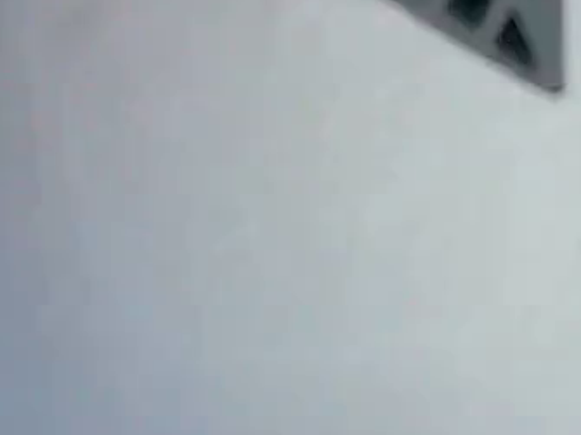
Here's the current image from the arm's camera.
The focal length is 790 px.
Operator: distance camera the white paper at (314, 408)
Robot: Relative to the camera, the white paper at (314, 408) sits at a depth of 17.3 centimeters.
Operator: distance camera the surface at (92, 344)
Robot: Relative to the camera, the surface at (92, 344) sits at a depth of 17.4 centimeters.
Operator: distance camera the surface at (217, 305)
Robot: Relative to the camera, the surface at (217, 305) sits at a depth of 18.2 centimeters.
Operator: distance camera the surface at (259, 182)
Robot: Relative to the camera, the surface at (259, 182) sits at a depth of 19.8 centimeters.
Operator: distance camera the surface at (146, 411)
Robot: Relative to the camera, the surface at (146, 411) sits at a depth of 16.9 centimeters.
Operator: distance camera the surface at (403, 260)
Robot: Relative to the camera, the surface at (403, 260) sits at a depth of 19.2 centimeters.
